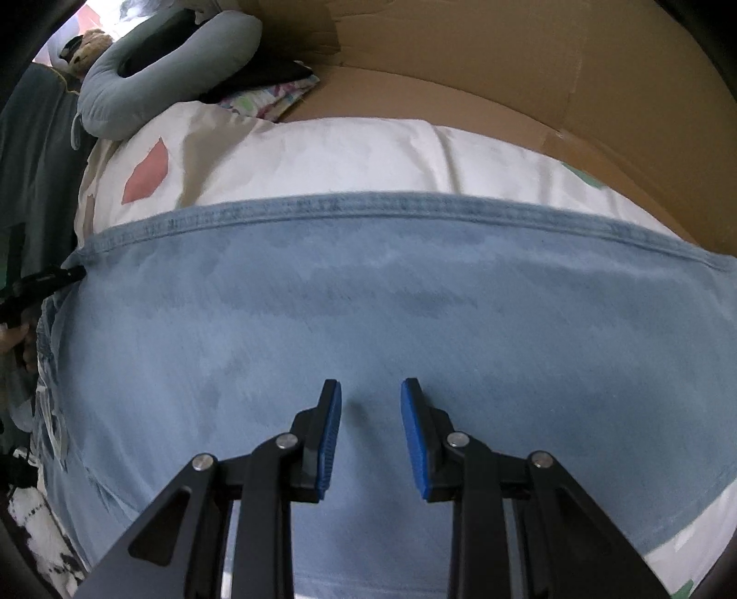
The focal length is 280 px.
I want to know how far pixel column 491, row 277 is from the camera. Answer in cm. 13.0 cm from the camera.
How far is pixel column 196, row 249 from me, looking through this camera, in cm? Close to 17.4 cm.
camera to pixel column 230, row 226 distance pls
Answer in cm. Pixel column 230, row 226 sits about 17.5 cm away.
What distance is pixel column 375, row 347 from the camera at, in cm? Approximately 13.1 cm.
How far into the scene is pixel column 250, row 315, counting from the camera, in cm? It's about 15.0 cm away.
